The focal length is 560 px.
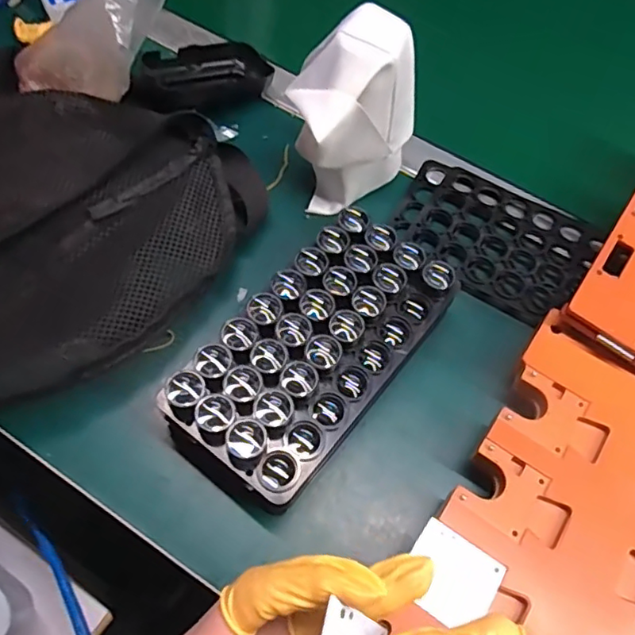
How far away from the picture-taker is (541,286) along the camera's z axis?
424 mm

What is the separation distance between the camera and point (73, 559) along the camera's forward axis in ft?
1.530

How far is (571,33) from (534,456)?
2.241 ft

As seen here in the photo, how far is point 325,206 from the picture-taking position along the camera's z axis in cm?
45.9

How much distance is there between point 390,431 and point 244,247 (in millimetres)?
172

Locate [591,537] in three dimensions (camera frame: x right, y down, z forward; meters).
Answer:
(0.156, 0.125, 0.312)

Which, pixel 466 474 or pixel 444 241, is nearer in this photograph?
pixel 466 474

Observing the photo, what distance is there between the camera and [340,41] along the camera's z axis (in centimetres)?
38.1

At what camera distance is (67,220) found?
39.0 cm

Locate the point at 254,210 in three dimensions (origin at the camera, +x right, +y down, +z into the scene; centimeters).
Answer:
(-4.7, -7.8, 42.0)

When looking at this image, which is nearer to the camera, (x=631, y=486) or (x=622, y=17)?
(x=631, y=486)

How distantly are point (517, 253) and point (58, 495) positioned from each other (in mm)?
418

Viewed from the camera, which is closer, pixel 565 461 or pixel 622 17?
pixel 565 461

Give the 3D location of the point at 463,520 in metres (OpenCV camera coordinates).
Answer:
(0.083, 0.115, 0.312)

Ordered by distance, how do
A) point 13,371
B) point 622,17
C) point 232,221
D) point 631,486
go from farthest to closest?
point 622,17, point 232,221, point 13,371, point 631,486

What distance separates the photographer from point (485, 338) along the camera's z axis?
410mm

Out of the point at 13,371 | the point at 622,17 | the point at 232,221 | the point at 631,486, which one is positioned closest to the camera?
the point at 631,486

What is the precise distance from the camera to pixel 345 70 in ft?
1.231

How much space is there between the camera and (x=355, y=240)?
1.261 feet

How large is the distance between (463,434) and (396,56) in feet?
0.830

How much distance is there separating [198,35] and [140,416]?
0.385m

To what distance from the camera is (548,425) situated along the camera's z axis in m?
0.343

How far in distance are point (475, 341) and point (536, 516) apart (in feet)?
0.437
